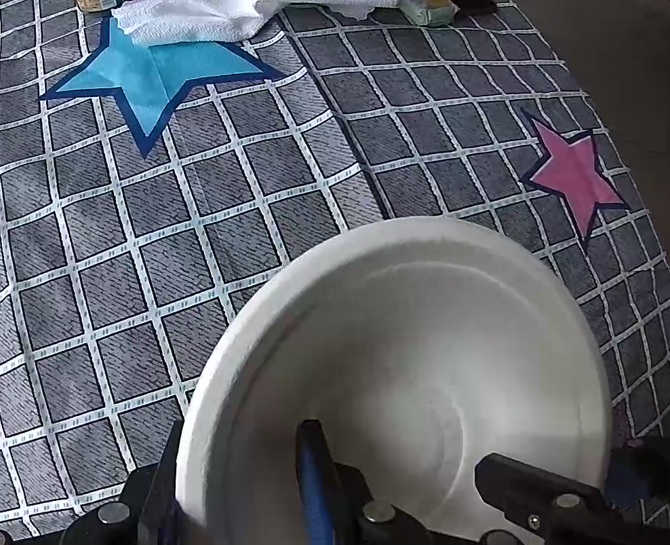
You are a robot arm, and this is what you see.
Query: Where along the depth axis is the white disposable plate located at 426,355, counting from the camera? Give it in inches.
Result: about 5.4 inches
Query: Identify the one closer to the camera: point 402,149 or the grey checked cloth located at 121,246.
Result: the grey checked cloth located at 121,246
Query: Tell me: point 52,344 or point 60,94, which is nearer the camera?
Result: point 52,344
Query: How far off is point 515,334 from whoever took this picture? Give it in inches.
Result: about 4.9 inches
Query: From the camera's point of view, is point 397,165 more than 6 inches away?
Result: yes
